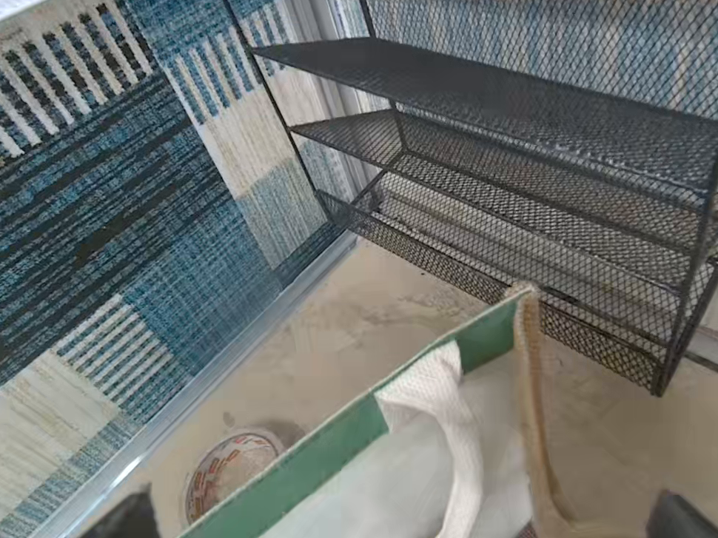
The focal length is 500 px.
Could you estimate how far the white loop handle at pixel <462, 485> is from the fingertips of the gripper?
The Euclidean distance from the gripper fingertips to the white loop handle at pixel <462, 485> is 14.1 cm.
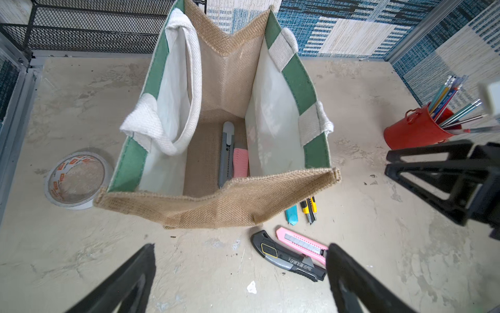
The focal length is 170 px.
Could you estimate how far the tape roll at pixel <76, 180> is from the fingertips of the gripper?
The Euclidean distance from the gripper fingertips to the tape roll at pixel <76, 180> is 37.0 cm.
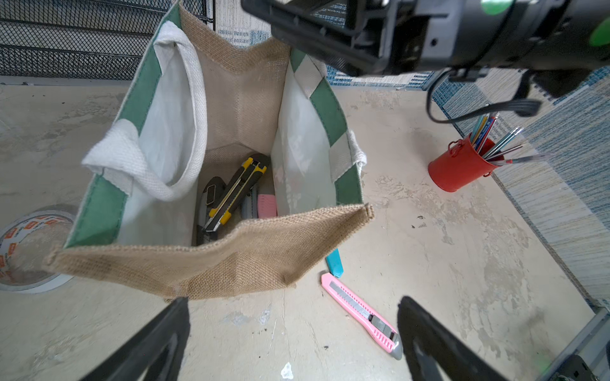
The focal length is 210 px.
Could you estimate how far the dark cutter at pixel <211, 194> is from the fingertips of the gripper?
The Euclidean distance from the gripper fingertips to the dark cutter at pixel <211, 194> is 30.0 cm.
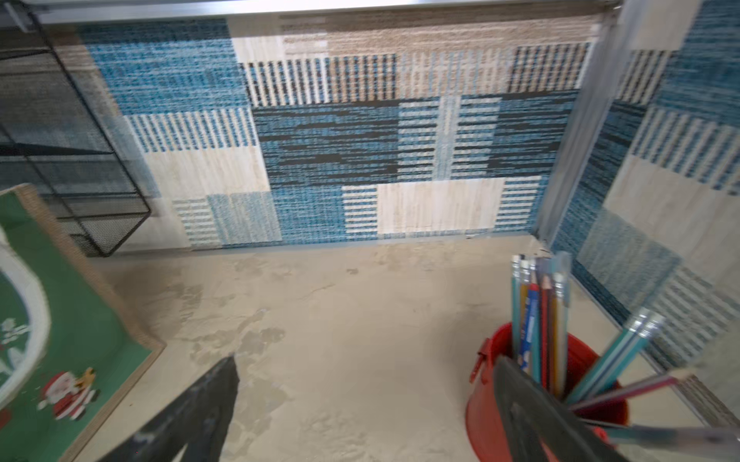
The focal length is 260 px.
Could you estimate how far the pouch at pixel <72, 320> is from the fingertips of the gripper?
The Euclidean distance from the gripper fingertips to the pouch at pixel <72, 320> is 37.6 cm.
